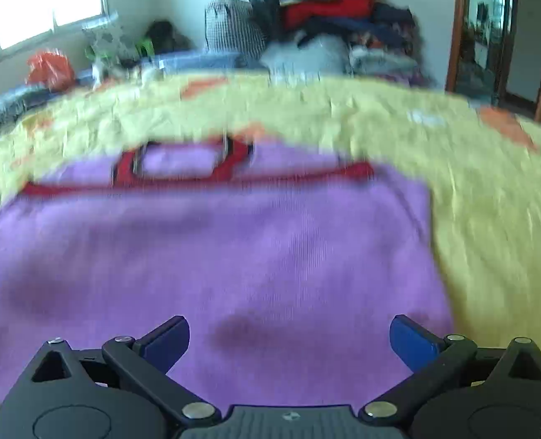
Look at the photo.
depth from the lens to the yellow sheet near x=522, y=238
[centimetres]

~20 cm

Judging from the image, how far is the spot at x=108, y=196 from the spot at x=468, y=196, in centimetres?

~35 cm

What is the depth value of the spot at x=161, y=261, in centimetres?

~21 cm

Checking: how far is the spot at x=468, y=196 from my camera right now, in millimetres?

~243 mm

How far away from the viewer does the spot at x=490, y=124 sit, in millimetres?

~393 mm

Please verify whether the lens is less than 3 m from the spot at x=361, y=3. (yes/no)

yes

